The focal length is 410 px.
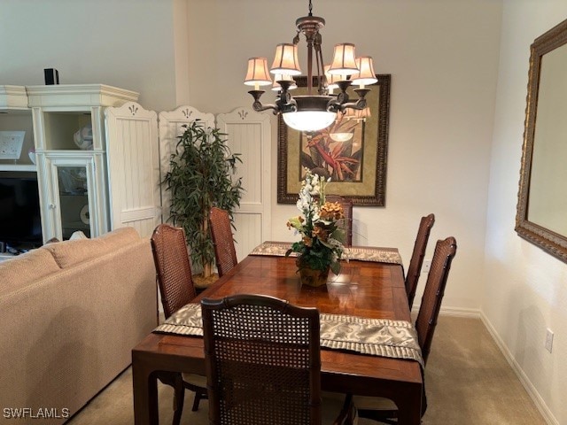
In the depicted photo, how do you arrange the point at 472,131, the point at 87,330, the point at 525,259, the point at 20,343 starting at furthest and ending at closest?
the point at 472,131
the point at 525,259
the point at 87,330
the point at 20,343

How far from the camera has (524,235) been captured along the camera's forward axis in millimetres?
2709

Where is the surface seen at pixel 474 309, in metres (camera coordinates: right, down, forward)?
(1.77, 0.90, 3.80)

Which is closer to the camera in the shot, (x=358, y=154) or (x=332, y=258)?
(x=332, y=258)

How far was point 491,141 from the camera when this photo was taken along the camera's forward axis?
357 cm

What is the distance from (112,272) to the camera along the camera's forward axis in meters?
2.49

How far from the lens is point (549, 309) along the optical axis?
2369 mm

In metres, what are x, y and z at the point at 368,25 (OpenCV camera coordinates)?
(0.75, -1.66, 3.64)

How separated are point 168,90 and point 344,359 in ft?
10.5

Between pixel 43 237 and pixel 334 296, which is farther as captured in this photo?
pixel 43 237

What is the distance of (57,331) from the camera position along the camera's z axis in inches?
82.7

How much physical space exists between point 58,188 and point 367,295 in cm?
299

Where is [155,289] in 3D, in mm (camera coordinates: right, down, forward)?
(-941, 563, 3020)

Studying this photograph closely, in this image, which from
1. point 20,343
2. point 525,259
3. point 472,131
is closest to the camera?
point 20,343

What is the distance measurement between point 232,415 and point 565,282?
1.87 m

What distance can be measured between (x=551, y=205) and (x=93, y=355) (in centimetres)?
278

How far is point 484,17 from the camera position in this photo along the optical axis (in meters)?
3.44

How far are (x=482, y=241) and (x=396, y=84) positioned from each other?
5.27 ft

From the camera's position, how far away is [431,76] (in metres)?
3.60

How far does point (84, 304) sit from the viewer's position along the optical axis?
2.28 metres

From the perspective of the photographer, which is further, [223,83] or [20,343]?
[223,83]

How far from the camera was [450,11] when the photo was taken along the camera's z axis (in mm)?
3488

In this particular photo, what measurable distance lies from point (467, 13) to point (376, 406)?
3.25 m
